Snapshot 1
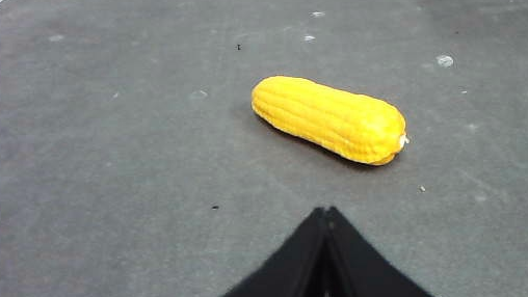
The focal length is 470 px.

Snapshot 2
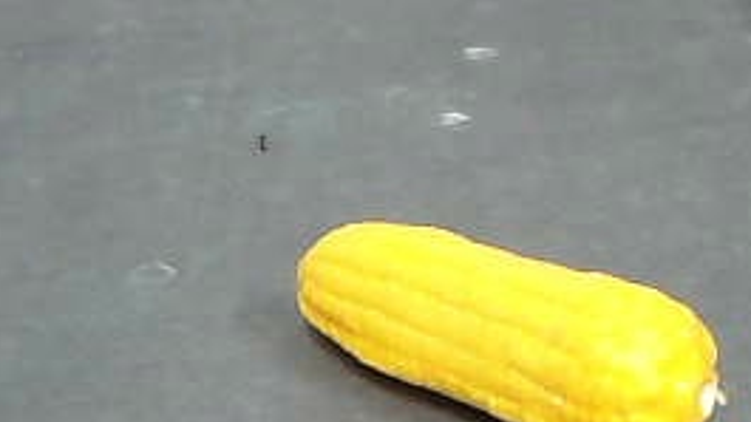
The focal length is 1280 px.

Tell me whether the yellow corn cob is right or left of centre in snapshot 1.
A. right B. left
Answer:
A. right
